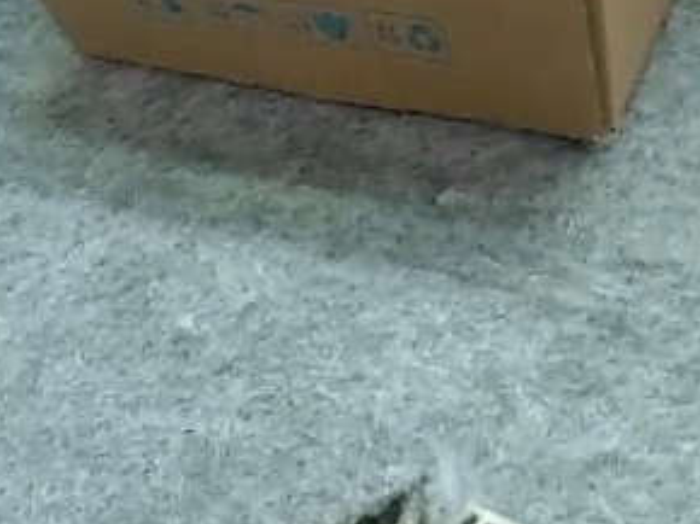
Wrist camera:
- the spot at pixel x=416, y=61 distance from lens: 240 millimetres
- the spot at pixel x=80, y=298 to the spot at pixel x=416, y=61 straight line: 91 millimetres
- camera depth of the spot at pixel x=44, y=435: 232 millimetres
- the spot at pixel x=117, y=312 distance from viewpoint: 247 millimetres
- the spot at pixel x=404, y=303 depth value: 226 millimetres
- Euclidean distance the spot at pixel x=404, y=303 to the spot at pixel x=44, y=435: 79 millimetres
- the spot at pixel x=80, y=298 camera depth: 253 millimetres
